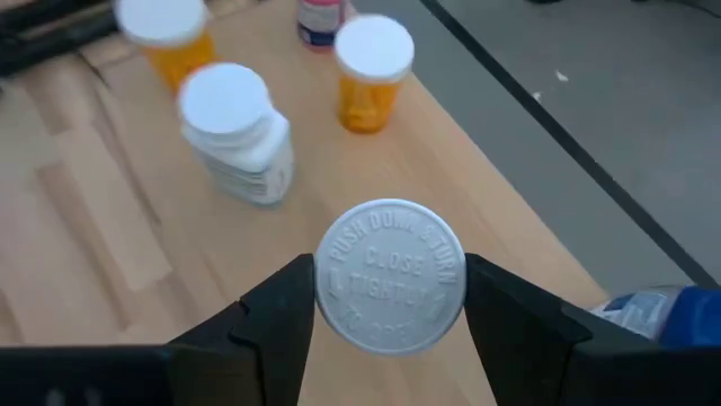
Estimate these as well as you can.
Input: Would tapping the white bottle at pixel x=237, y=130 from the left move it closer to the middle of the image?
Output: Yes
Input: To get the white bottle at pixel x=237, y=130 more centred, should the arm rotate the camera a bit left?
Output: Yes
